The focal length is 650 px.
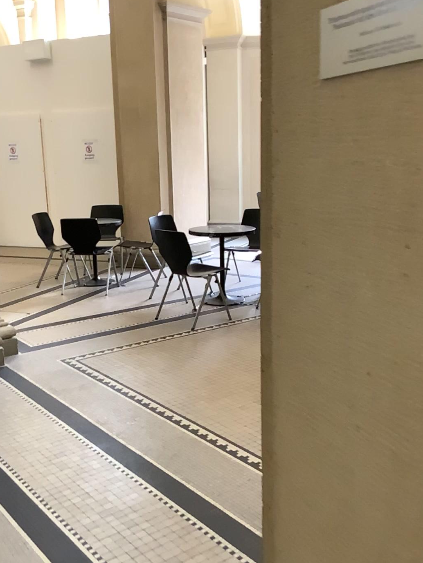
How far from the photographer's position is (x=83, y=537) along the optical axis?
2479 millimetres

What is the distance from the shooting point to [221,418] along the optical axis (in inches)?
142

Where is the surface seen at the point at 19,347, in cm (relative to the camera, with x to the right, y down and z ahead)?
(-147, 51, 491)

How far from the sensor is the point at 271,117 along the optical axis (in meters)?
1.12

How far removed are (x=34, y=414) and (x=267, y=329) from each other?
2.86m

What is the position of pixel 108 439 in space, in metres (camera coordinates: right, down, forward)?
(-0.54, 0.83, 3.36)

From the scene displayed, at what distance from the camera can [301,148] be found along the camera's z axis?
932 millimetres

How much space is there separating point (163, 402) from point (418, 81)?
332cm

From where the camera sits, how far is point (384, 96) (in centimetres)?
75

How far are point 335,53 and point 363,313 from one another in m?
0.33

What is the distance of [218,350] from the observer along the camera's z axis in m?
4.72

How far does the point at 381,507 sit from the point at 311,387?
20 cm

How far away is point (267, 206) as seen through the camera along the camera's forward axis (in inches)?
44.6

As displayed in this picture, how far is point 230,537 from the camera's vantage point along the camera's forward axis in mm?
2471

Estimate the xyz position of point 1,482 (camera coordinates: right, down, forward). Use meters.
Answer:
(-0.96, 0.91, 2.90)

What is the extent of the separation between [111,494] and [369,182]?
2351mm

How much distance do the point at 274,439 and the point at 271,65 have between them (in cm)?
64

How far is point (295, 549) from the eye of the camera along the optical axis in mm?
1067
